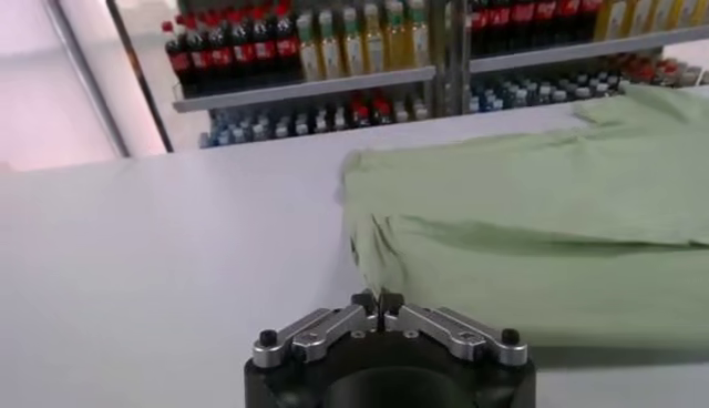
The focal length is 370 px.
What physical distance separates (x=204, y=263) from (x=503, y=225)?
10.76 inches

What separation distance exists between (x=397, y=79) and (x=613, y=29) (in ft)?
2.311

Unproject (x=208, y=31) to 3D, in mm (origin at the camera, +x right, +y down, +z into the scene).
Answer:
(-455, -554, 1130)

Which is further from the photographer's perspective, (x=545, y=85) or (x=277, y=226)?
(x=545, y=85)

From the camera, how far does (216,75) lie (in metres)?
1.199

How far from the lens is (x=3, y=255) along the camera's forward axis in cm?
39.6

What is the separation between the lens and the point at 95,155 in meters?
1.983

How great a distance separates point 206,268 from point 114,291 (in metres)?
0.082

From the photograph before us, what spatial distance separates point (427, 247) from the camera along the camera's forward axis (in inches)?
12.61

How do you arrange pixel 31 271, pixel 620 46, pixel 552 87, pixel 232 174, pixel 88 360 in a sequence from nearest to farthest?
pixel 88 360 → pixel 31 271 → pixel 232 174 → pixel 620 46 → pixel 552 87

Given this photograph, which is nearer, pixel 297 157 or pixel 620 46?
pixel 297 157

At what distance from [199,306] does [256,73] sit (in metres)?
1.070

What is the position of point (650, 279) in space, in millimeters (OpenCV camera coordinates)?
(217, 51, 265)

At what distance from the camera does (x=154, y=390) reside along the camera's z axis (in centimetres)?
23.6

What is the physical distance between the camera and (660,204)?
0.315m

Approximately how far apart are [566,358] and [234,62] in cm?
122.4

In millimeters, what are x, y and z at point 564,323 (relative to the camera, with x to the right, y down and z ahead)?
(142, 76, 245)

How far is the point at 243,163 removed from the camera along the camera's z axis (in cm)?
52.0

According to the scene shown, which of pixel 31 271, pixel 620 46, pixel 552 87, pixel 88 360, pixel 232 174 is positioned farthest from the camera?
pixel 552 87

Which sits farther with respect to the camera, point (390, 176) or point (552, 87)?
point (552, 87)

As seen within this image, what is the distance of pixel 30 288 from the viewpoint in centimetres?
34.0

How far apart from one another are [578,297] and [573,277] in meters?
0.018

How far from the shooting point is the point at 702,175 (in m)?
0.350
